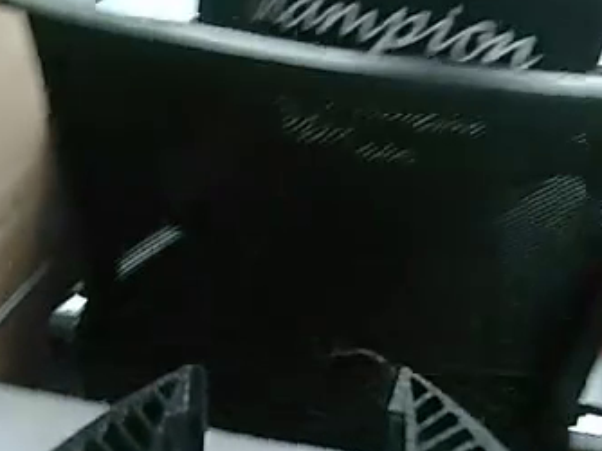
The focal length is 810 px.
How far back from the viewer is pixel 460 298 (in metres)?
0.615

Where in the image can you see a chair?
(384, 215)

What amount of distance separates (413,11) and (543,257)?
0.239m

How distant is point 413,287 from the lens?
61.4cm

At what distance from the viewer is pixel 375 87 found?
1.767 ft

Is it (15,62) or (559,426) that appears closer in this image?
(559,426)

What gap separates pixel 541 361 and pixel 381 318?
135mm

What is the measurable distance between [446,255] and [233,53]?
8.20 inches

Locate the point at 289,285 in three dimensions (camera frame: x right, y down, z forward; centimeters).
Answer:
(-0.9, 4.8, 63.9)

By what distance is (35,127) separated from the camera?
4.843 feet

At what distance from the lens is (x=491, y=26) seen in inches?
27.43

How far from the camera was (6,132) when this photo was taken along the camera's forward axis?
137.2 cm

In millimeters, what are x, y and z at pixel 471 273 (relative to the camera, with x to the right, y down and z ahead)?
(125, 35, 603)

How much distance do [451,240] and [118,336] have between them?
1.003 ft

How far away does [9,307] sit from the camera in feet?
4.914

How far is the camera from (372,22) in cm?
70.1

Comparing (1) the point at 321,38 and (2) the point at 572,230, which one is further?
(1) the point at 321,38
